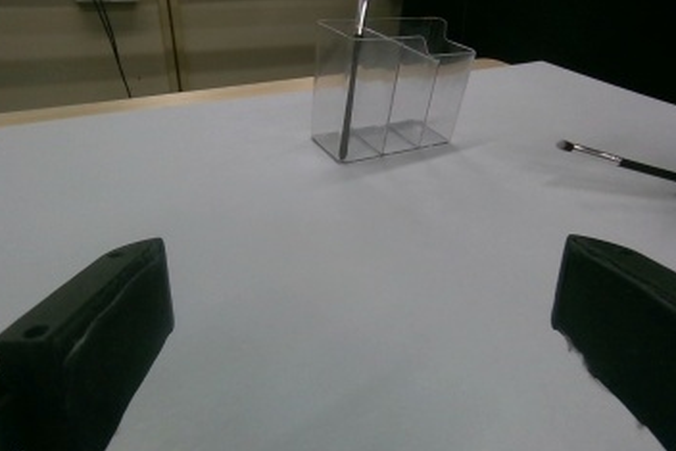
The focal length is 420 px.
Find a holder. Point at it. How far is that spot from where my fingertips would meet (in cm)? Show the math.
Where the fingertips would meet: pixel (357, 253), depth: about 11.4 cm
Holder: pixel (411, 70), depth: about 32.6 cm
Forward = object depth - fingertip depth = 32.6 - 11.4 = 21.2 cm
Right of the fingertips: about 6.1 cm
Down from the fingertips: about -13.0 cm
Distance = sqrt(forward^2 + right^2 + down^2) = sqrt(21.2^2 + 6.1^2 + (-13.0)^2) = 25.6 cm
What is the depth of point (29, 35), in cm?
117.1
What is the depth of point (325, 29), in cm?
31.8
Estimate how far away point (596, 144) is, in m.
0.425
